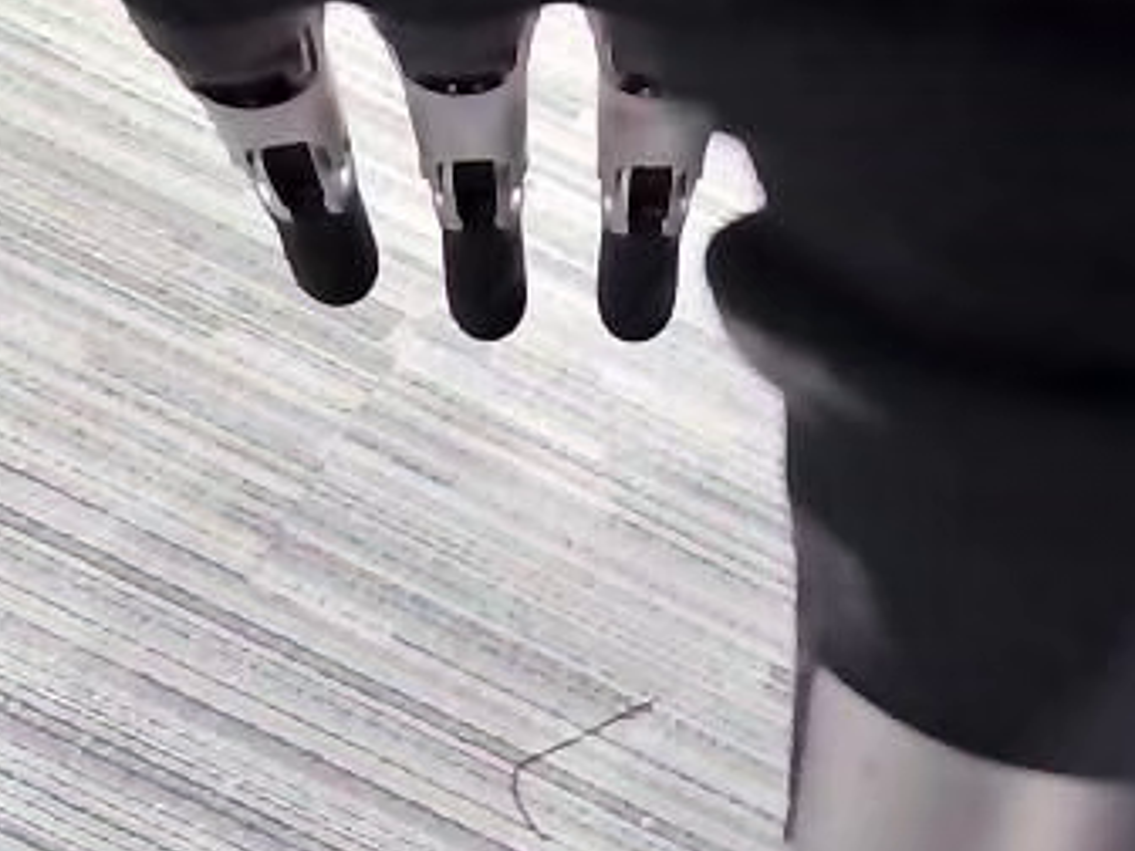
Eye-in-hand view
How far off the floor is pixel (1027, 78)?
roughly 50.0 centimeters
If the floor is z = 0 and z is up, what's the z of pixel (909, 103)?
roughly 49.6 centimeters
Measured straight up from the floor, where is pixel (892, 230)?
roughly 49.0 centimeters
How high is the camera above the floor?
roughly 52.5 centimeters
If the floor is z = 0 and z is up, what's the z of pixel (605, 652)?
roughly 0.0 centimeters
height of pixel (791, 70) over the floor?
roughly 49.4 centimeters
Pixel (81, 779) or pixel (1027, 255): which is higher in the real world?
pixel (1027, 255)
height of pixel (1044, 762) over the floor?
roughly 46.5 centimeters
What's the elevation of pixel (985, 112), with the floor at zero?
roughly 49.8 centimeters
